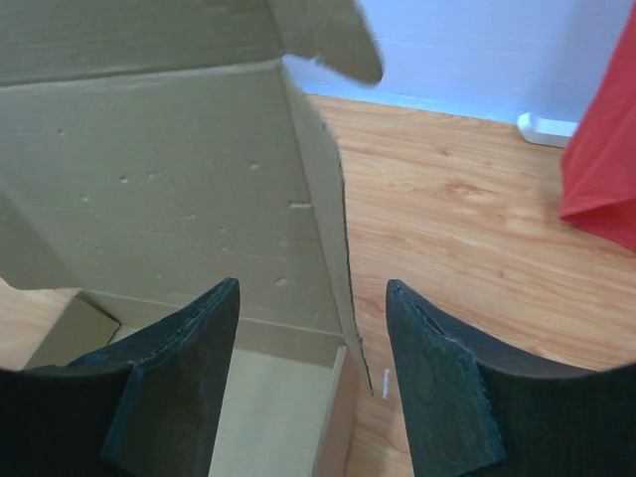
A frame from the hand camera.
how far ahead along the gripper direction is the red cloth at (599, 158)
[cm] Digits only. 19.0
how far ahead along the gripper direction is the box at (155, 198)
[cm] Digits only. 7.3
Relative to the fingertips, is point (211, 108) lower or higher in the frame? higher
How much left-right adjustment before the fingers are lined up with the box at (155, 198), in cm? left: 8.2
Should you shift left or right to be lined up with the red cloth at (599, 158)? right
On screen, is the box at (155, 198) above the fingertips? yes
